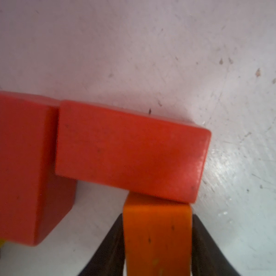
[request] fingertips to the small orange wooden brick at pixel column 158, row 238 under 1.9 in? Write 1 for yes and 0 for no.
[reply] 1
